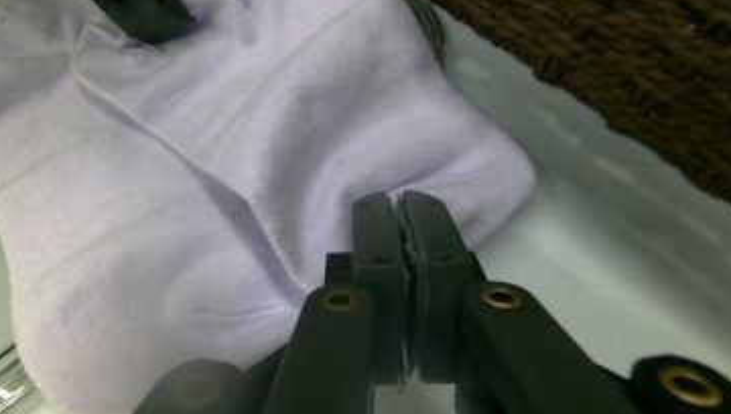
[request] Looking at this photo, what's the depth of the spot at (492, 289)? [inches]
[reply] 2.8
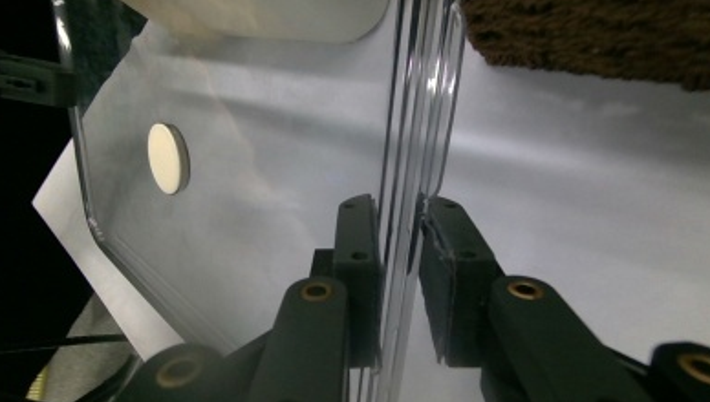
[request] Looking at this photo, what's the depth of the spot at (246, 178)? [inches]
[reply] 9.4
